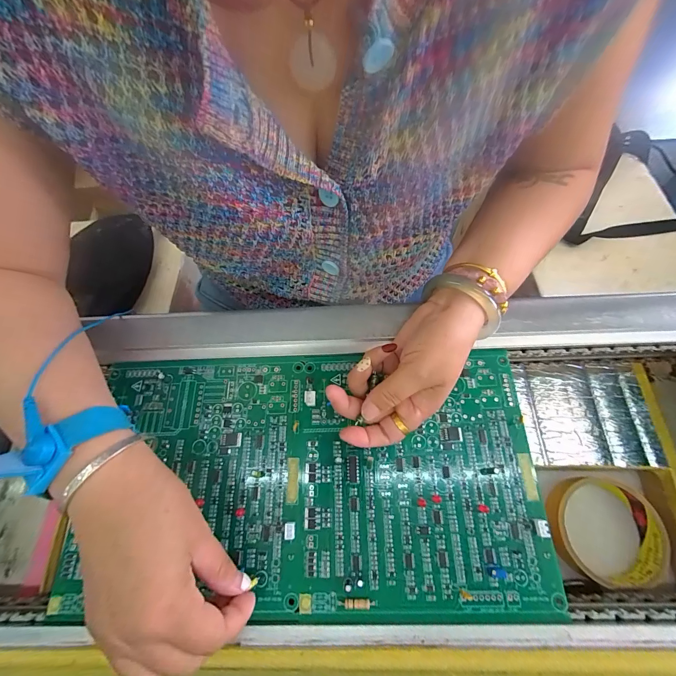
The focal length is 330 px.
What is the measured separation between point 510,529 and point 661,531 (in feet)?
0.513

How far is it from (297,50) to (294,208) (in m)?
0.088

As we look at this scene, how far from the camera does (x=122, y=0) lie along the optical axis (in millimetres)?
151

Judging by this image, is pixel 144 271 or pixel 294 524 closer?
pixel 294 524

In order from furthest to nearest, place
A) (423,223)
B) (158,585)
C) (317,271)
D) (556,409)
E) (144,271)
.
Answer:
1. (144,271)
2. (556,409)
3. (317,271)
4. (423,223)
5. (158,585)

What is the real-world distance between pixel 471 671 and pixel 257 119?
13.93 inches

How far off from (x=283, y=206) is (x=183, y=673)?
285 millimetres

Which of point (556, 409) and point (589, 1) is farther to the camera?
point (556, 409)

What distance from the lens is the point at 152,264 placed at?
0.600 meters

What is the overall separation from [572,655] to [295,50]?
0.390 meters

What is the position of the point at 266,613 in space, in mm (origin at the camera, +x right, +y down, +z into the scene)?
(-49, 188, 224)

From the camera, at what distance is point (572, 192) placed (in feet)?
0.949

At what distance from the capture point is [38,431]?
7.11 inches

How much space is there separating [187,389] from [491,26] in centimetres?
32.2

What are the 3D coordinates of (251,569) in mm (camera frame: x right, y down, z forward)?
(-62, 166, 236)

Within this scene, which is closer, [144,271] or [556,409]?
[556,409]

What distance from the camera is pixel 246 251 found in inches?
10.68

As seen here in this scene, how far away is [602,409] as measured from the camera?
0.359 m

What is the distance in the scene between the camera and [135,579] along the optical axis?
0.162m

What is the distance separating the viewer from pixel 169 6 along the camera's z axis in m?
0.158

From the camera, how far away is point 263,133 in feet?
0.662

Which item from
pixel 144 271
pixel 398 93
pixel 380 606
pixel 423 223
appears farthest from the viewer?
pixel 144 271

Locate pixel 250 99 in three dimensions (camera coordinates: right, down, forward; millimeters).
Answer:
(-50, -137, 189)
